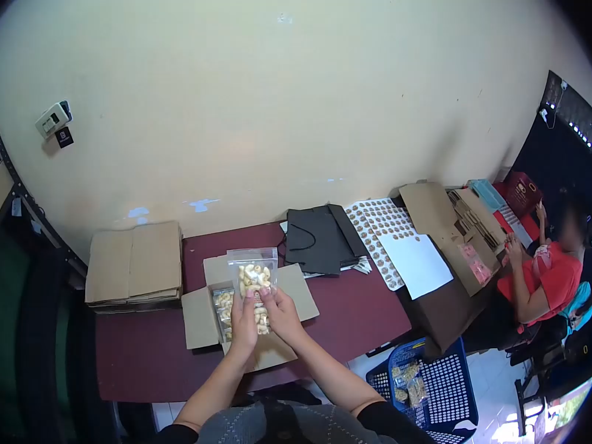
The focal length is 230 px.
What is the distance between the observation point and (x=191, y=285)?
0.760 metres

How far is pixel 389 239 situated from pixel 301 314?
1.822 feet

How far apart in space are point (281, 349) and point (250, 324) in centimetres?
25.1

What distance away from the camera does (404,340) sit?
1125 mm

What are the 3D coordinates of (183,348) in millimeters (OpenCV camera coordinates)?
(-345, 397, 566)

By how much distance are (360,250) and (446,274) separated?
466mm

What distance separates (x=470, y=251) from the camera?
3.194 ft

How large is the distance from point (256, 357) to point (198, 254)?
494 mm

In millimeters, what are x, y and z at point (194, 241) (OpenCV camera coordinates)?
(-417, 79, 873)

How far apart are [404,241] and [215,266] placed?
0.820 m

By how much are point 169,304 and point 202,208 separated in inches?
14.99

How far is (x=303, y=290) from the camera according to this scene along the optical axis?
2.235 feet

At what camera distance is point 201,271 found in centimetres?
81.0

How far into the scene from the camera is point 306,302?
2.188 feet

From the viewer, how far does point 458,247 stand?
97.6cm

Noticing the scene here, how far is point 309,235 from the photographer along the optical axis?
90.0cm

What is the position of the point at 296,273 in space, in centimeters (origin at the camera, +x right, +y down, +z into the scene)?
(0.1, 16.1, 69.9)

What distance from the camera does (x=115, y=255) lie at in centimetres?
60.8
